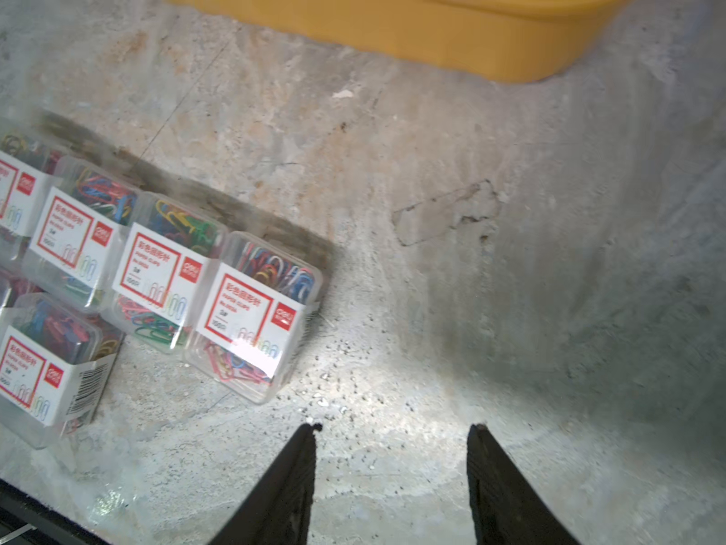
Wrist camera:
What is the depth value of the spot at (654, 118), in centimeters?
13.9 centimeters.

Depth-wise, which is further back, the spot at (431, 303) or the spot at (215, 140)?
The spot at (215, 140).

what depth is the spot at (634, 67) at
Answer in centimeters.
14.0 centimeters.

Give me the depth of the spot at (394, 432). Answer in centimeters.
16.8 centimeters.

